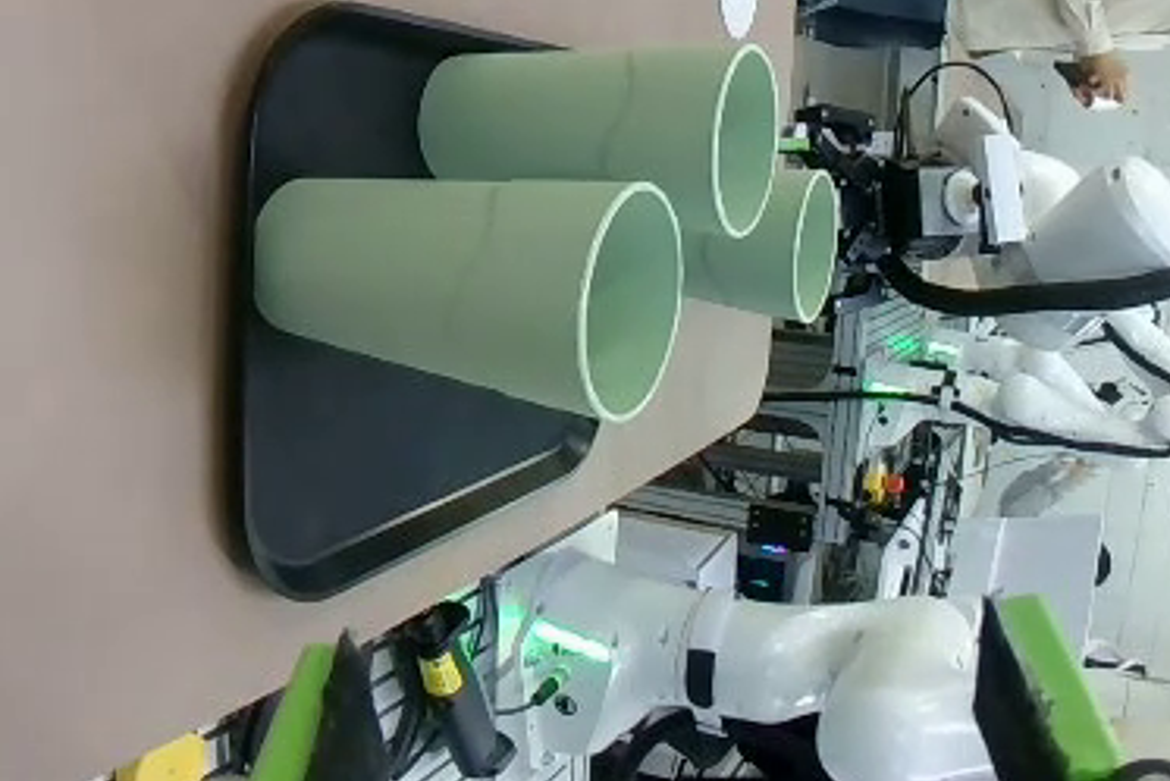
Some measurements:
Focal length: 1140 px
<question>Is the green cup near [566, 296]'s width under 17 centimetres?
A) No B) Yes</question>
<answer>B</answer>
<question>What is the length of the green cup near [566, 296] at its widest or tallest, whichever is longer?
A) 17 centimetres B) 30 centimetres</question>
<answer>A</answer>
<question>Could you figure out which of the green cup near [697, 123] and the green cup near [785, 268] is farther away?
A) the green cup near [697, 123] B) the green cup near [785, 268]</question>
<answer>B</answer>
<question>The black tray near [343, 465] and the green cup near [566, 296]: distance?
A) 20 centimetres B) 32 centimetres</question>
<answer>A</answer>
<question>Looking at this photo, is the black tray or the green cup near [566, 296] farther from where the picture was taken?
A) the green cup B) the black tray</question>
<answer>B</answer>
